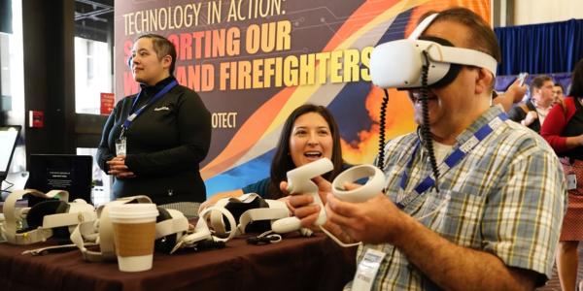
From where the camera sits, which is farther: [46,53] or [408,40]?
[46,53]

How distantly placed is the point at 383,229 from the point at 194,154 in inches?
62.0

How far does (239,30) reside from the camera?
15.1ft

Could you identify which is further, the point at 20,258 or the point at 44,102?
the point at 44,102

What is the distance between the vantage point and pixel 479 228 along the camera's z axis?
3.70ft

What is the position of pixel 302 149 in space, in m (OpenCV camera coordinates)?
(0.06, 0.02, 2.41)

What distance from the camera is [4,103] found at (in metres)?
4.95

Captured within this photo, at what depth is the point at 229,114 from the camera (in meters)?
4.65

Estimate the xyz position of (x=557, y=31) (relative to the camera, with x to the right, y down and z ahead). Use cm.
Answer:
(536, -230, 945)

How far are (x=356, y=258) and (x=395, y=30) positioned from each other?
270cm

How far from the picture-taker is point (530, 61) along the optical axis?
32.8ft

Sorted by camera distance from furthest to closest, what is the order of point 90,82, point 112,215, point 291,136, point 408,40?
point 90,82
point 291,136
point 408,40
point 112,215

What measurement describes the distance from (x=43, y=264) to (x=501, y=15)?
11.1 meters

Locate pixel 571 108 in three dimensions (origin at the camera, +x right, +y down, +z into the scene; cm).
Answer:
(194, -26, 325)

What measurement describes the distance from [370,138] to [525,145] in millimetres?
2731

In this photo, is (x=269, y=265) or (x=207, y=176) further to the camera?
(x=207, y=176)

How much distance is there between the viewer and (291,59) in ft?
14.0

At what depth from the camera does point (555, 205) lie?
1.06 metres

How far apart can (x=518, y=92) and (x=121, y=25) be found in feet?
13.8

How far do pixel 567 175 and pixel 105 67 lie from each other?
10.1m

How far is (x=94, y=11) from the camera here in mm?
9898

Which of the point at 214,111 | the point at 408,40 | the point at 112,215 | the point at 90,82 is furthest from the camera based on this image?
the point at 90,82

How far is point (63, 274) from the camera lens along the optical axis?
3.60 feet
